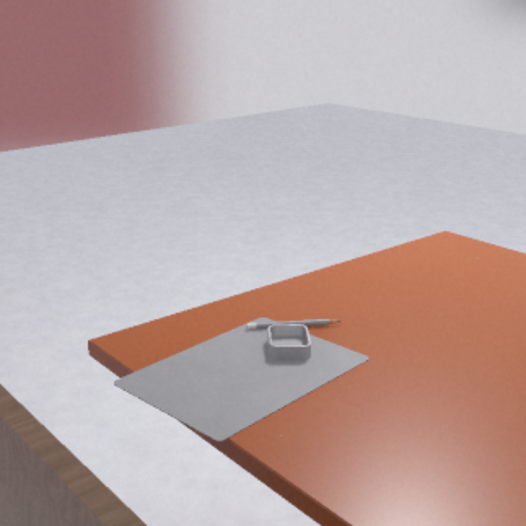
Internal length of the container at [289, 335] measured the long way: 0.070 m
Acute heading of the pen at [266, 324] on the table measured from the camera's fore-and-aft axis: 81°
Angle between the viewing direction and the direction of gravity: 70°
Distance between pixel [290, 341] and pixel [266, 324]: 0.060 m
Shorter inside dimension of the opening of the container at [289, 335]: 0.053 m
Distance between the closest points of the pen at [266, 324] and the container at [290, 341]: 0.030 m
